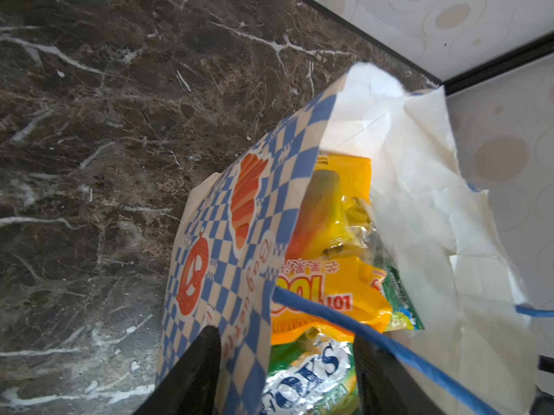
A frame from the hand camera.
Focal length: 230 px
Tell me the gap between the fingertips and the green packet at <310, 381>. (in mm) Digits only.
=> 116
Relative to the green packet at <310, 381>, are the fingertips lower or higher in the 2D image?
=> higher
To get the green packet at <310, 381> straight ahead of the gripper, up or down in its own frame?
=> down
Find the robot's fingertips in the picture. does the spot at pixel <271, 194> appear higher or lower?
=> higher
